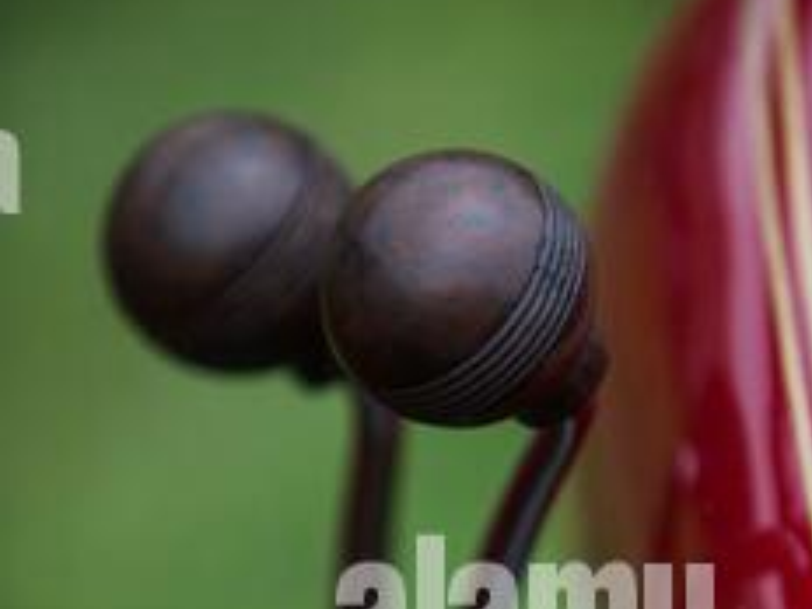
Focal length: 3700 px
Any idea how far point x=729, y=26 is from the round wooden knob at x=463, y=292?
A. 5.2in
B. 0.6in
C. 1.2in
D. 2.5in
A
What's the spatial distance between point x=677, y=491 and point x=687, y=239?
A. 2.8in
B. 1.3in
C. 4.1in
D. 1.9in
D
camera to point x=551, y=236 distance pls
A. 10.8in
B. 21.0in
C. 5.5in
B
The round wooden knob at x=463, y=292 is how far from the camera?
A. 20.6in
B. 9.8in
A
How much distance separates the camera from point x=729, y=26?
A. 12.0in
B. 8.3in
C. 17.3in
D. 25.0in
D
How far from the camera would you say point x=677, y=491 is?
A. 23.3in
B. 11.3in
A
depth of point x=687, y=239
A. 24.2in
B. 11.6in
A
